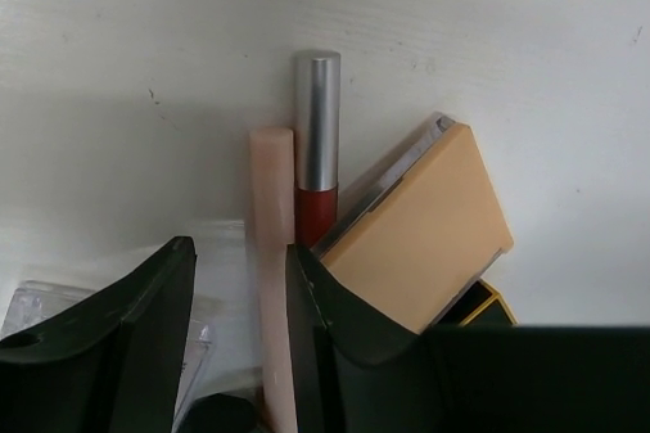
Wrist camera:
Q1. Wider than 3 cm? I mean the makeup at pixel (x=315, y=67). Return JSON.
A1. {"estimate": false}

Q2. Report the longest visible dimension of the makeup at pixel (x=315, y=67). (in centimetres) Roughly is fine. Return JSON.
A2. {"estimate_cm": 6}

